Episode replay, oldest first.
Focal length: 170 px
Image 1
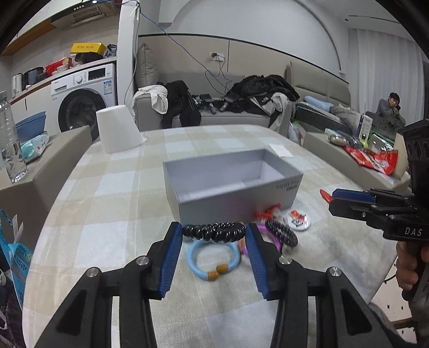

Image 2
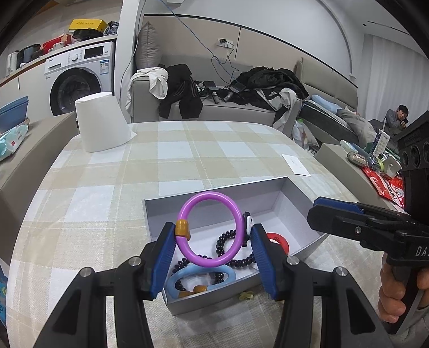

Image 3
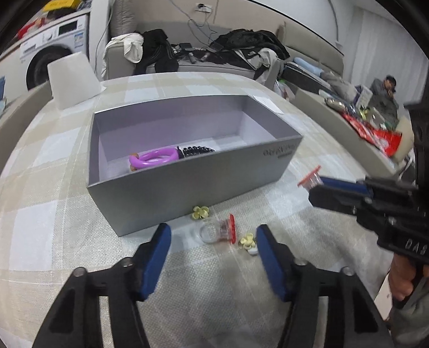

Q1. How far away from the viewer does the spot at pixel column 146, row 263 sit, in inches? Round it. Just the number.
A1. 3

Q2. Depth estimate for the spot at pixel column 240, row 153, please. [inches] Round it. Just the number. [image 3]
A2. 5

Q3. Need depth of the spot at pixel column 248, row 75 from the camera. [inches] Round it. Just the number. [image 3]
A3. 49

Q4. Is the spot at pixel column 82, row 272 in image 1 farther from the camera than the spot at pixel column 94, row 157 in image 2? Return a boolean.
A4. False

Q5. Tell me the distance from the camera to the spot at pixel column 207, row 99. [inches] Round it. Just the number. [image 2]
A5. 47

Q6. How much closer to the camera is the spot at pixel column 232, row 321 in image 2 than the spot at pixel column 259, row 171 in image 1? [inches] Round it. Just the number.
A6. 8

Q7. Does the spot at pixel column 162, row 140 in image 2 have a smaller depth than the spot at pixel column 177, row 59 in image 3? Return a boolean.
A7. True

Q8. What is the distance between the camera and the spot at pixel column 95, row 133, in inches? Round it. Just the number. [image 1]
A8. 44

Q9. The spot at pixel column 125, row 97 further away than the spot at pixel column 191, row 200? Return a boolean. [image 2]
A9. True

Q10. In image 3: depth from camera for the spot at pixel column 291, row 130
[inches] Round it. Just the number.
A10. 6

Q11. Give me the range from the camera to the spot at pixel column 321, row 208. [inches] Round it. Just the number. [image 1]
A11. 10

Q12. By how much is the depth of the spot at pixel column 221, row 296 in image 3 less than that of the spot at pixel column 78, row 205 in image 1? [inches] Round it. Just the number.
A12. 5

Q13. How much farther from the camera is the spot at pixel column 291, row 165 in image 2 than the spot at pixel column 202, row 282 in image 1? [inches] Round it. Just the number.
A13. 9

